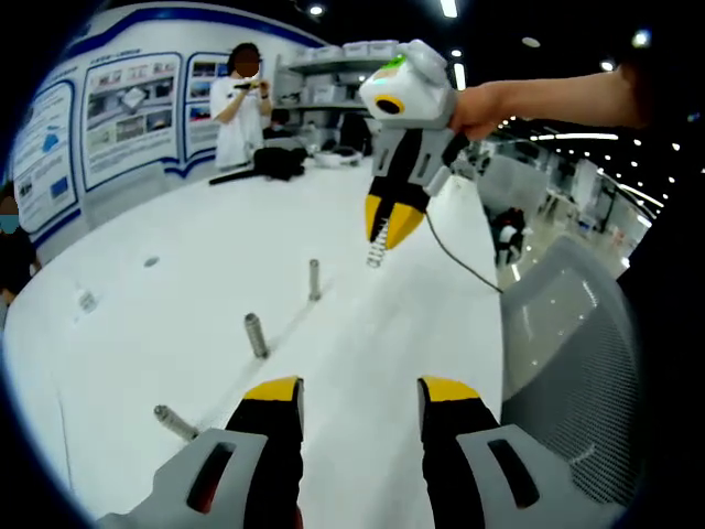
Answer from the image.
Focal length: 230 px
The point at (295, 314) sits 28.0 centimetres from the camera.
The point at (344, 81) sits 277.7 centimetres from the camera.
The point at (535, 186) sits 92.5 centimetres from the camera.
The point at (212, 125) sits 161.1 centimetres from the camera.
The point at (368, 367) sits 22.8 centimetres from the camera.
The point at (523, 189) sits 97.8 centimetres from the camera.
